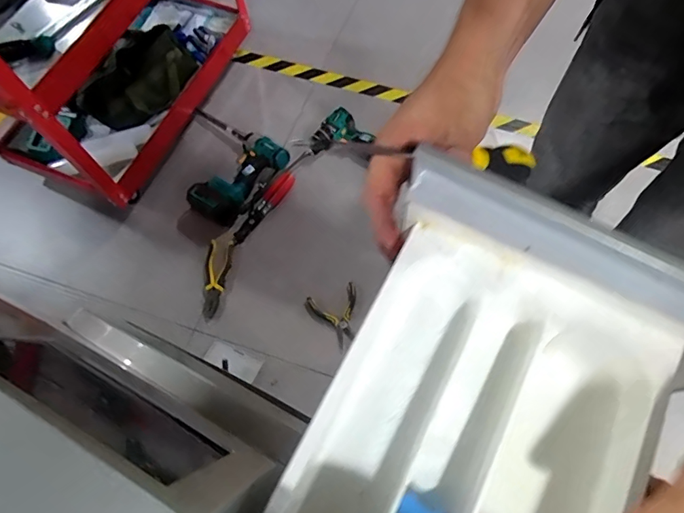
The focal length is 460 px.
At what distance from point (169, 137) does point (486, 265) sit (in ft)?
3.91

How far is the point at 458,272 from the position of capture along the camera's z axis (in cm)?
26.0

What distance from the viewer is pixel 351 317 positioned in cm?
105.5

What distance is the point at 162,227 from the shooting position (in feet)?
3.86

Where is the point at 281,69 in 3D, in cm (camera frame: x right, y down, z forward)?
(-18.8, -58.3, 143.8)

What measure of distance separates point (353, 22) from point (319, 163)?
0.56m

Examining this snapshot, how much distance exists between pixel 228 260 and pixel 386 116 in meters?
0.62

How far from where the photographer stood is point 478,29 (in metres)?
0.28

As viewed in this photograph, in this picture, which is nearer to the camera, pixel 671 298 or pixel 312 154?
pixel 671 298

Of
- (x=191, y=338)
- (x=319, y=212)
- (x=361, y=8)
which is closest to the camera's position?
(x=191, y=338)

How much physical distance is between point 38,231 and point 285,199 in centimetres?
74.1

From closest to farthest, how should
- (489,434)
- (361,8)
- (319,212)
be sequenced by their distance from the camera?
(489,434)
(319,212)
(361,8)

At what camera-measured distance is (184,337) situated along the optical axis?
1026mm

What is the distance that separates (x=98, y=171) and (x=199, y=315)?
38.9cm

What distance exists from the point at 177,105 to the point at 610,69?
1.07 m

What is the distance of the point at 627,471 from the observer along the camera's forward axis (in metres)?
0.22

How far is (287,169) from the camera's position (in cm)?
123.4

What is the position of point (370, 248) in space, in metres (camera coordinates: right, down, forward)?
(0.070, -0.018, 1.120)

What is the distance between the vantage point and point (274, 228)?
117.8cm

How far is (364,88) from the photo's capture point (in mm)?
1372

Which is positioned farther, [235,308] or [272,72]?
[272,72]

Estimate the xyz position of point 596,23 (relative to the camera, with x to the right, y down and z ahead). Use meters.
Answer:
(0.281, -0.257, 0.489)

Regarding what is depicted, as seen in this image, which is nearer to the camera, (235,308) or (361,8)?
(235,308)
